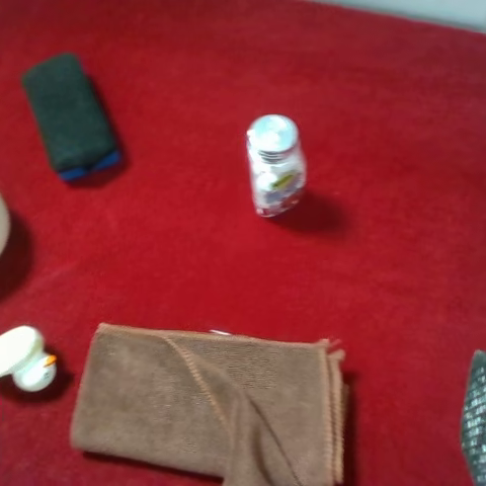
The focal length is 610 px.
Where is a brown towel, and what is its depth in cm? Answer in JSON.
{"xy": [245, 410], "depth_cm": 38.3}
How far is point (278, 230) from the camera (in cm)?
47.6
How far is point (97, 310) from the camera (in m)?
0.46
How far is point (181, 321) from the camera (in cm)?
45.2
